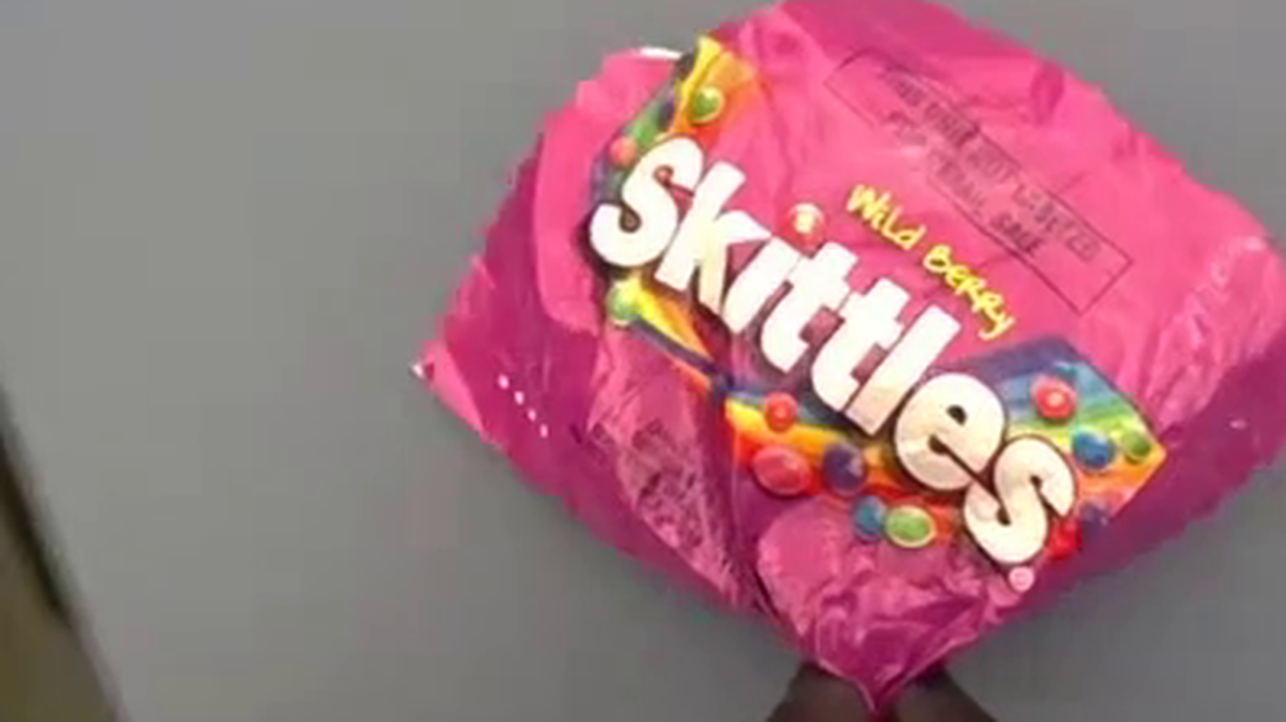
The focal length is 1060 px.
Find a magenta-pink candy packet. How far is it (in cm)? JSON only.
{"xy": [876, 335], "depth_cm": 10.0}
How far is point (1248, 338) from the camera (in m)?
0.102
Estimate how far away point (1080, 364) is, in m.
0.099
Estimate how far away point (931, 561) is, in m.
0.100
